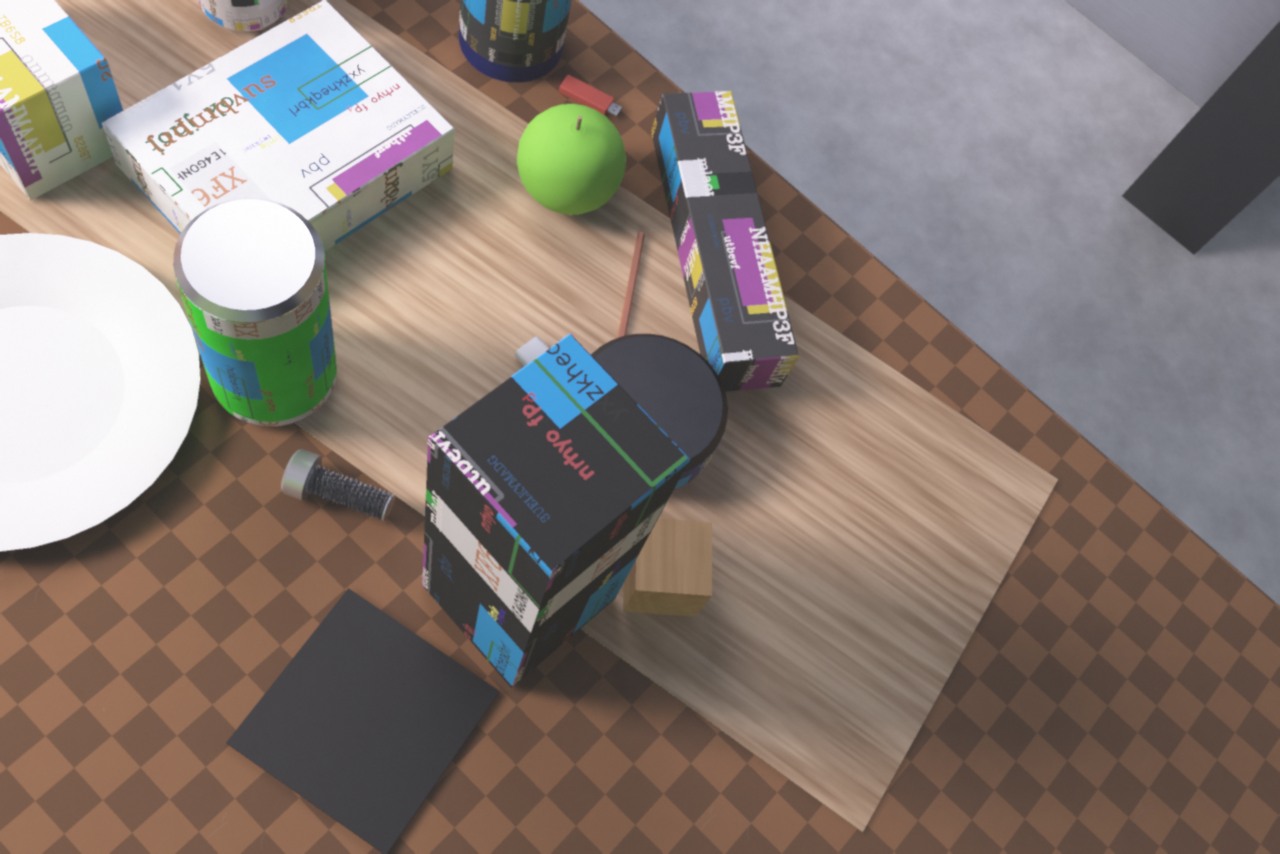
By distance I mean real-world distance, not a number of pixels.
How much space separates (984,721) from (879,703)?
0.059 meters

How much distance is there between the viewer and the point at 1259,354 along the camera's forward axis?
1.681 meters

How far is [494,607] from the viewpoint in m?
0.544

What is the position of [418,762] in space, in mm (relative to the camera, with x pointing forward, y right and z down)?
(596, -107, 162)

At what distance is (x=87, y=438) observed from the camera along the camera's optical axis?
0.631 metres

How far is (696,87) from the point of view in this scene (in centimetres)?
170.4

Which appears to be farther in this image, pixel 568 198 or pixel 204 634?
pixel 568 198

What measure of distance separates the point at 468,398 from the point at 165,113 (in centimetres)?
22.7

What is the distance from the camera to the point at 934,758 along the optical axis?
64.4cm

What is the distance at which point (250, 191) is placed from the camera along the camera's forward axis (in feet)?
2.184

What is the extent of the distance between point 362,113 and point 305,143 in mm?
38

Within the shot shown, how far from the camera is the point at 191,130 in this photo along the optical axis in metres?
0.675

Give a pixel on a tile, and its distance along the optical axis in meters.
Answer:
(364, 720), 0.600 meters

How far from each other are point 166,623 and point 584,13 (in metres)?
0.463

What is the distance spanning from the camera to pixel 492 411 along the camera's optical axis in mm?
470

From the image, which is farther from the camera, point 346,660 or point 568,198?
point 568,198

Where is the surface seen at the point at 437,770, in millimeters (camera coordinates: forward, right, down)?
(596, -98, 166)

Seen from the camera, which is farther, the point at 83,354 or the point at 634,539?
the point at 83,354
